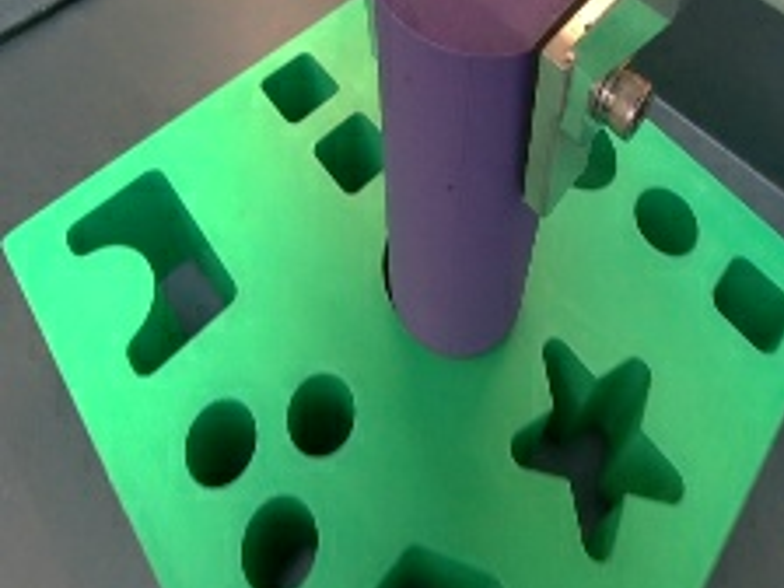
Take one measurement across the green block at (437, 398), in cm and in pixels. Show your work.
Actual size: about 25.3 cm
Endpoints: (44, 212), (724, 534)
Size in the image = sqrt((724 - 44)^2 + (534 - 212)^2) = 752 px
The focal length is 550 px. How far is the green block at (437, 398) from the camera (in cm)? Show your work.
Distance = focal length * actual size / size in the image = 550 * 25.3 / 752 = 18.5 cm
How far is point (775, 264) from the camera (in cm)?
22.0
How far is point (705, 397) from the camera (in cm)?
19.1
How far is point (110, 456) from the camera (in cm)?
16.6
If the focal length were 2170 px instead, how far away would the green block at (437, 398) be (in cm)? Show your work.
Distance = focal length * actual size / size in the image = 2170 * 25.3 / 752 = 73.0 cm
